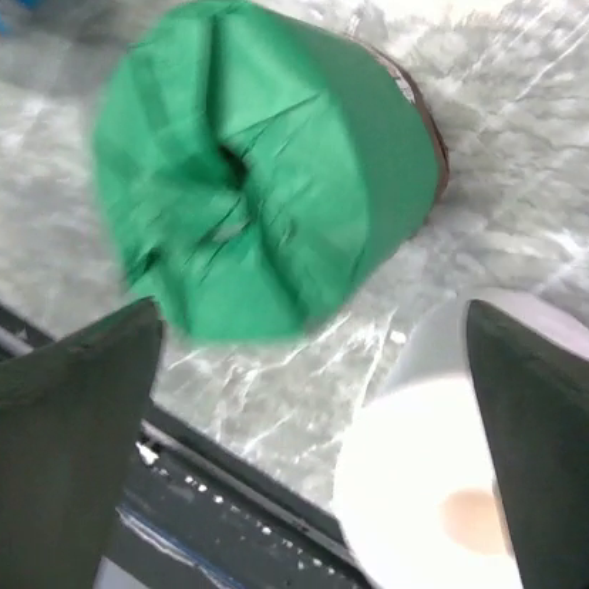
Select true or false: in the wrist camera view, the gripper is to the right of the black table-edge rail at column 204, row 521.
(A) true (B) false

(A)

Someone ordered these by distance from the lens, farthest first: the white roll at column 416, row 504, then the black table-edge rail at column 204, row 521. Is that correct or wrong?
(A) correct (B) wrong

(B)

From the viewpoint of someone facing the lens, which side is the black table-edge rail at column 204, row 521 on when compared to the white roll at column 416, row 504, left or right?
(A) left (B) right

(B)

